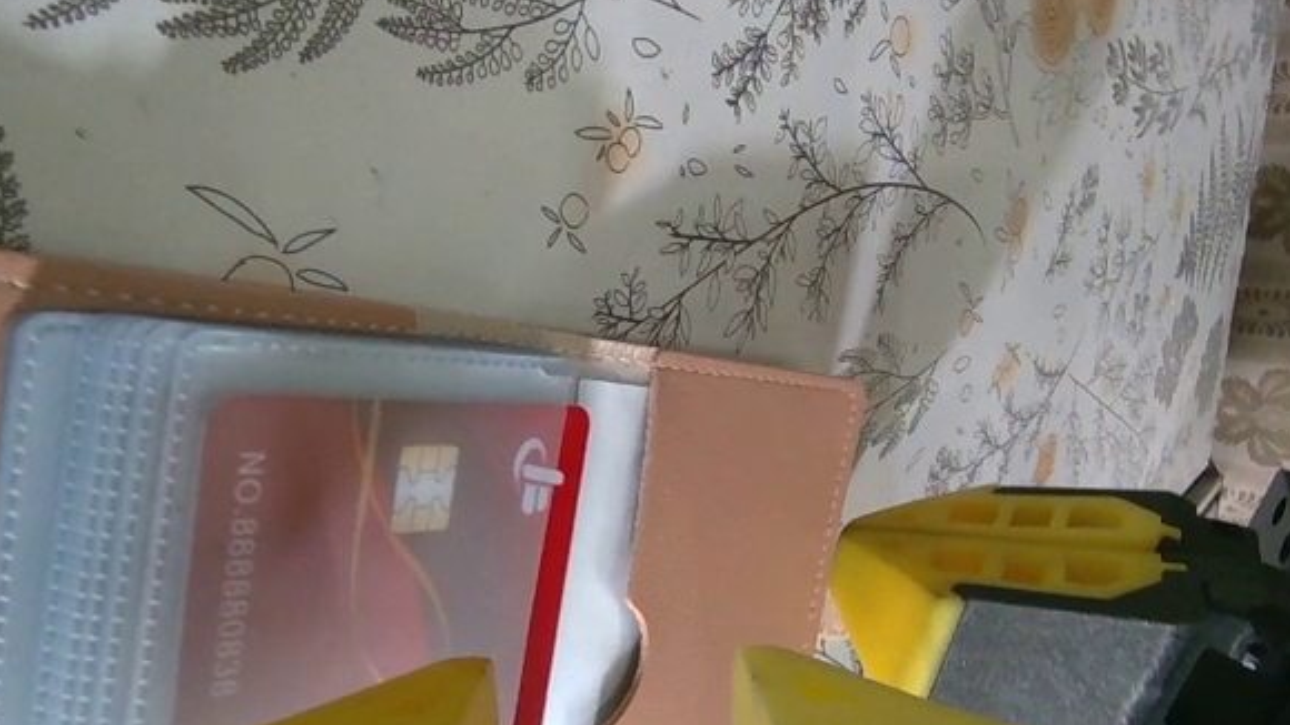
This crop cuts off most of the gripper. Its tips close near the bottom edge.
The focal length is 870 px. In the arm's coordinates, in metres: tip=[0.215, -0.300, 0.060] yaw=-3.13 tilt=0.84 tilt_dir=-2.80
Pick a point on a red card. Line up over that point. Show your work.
Red card: at (392, 532)
Spot straight below the gripper: (443, 605)
Gap right in the picture ≈ -0.007 m
Gap up in the picture ≈ 0.013 m
Picture right, in the arm's axes = (cos(yaw), sin(yaw)) = (cos(-3.13), sin(-3.13)) = (-1.000, -0.012)
Picture up, in the arm's axes = (-sin(yaw), cos(yaw)) = (0.012, -1.000)
Move = gap right × picture right + gap up × picture up = -0.007 × (-1.000, -0.012) + 0.013 × (0.012, -1.000) = (0.007, -0.013) m
Target = tip + move = (0.215, -0.300) + (0.007, -0.013) = (0.222, -0.313) m
Length of the move = √(0.007² + (-0.013)²) = 0.015 m
Already lined up (within 0.02 m)? 0.015 < 0.02, so yes
